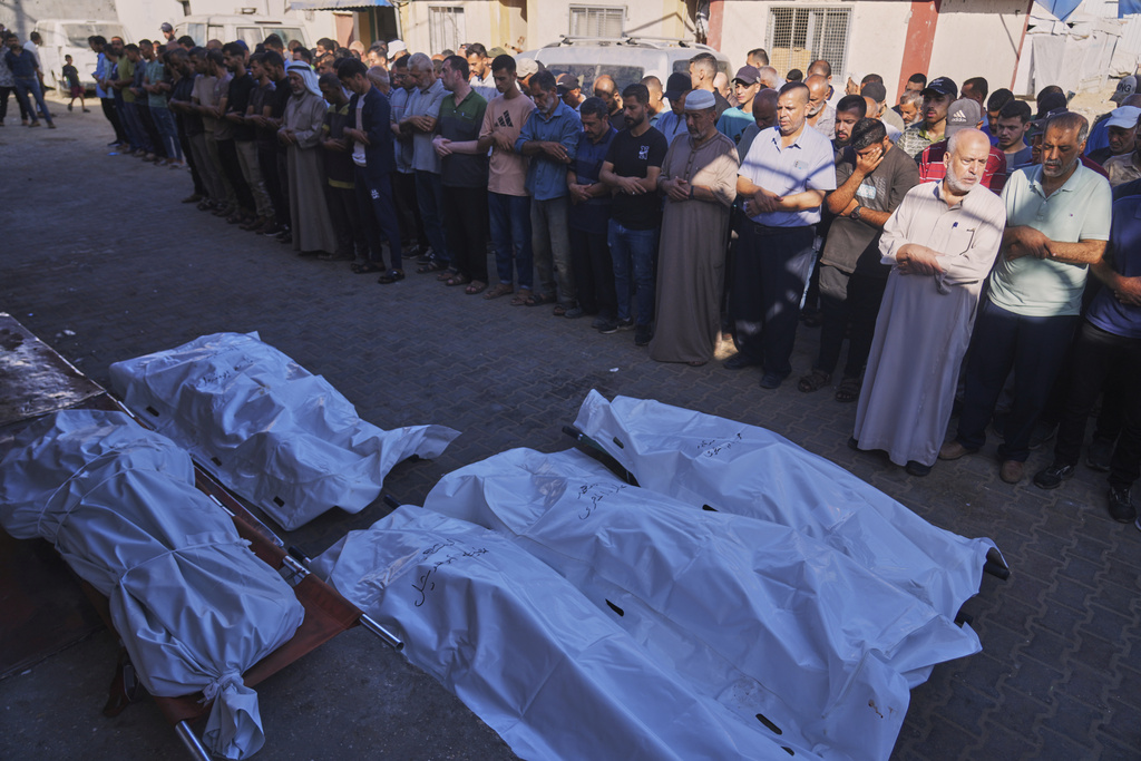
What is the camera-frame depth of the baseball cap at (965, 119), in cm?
403.0
